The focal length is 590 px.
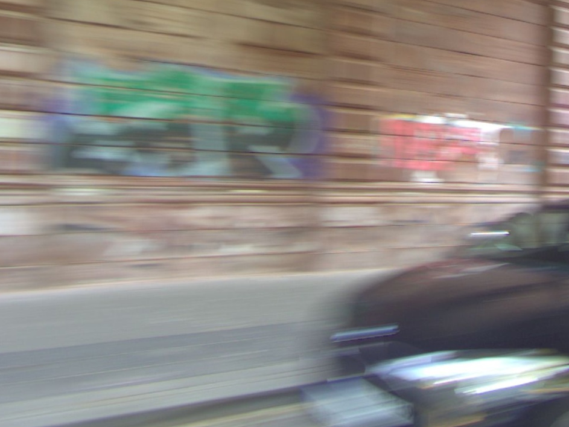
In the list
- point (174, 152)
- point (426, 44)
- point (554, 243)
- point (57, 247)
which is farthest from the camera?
point (426, 44)

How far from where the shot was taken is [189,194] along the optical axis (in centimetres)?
698

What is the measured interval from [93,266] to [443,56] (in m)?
5.44

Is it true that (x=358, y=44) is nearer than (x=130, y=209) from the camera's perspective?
No

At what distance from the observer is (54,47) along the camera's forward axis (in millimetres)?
6292

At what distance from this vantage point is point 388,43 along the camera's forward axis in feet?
26.3

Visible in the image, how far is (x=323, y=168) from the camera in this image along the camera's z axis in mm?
7661

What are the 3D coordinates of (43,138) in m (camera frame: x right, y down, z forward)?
(-2.49, -0.75, 6.32)

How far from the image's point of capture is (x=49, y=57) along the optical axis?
6.24 meters

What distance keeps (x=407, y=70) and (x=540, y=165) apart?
302 cm

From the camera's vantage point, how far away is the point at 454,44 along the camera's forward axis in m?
8.49

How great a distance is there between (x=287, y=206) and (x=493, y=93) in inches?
153

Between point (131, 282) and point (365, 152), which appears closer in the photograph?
point (131, 282)

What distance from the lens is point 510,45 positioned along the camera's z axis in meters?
9.01

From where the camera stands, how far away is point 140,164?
6756mm

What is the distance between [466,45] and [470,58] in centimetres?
22

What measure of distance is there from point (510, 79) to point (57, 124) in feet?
21.7

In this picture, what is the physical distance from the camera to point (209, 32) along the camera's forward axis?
691 centimetres

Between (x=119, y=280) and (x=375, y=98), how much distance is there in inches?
154

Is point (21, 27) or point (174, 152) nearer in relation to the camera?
point (21, 27)

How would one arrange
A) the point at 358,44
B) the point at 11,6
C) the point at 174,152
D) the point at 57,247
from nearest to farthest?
the point at 11,6
the point at 57,247
the point at 174,152
the point at 358,44

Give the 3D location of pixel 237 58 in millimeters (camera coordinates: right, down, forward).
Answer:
(-562, -1789, 7137)

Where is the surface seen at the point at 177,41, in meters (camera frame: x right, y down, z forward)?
(-1.20, -1.87, 6.76)
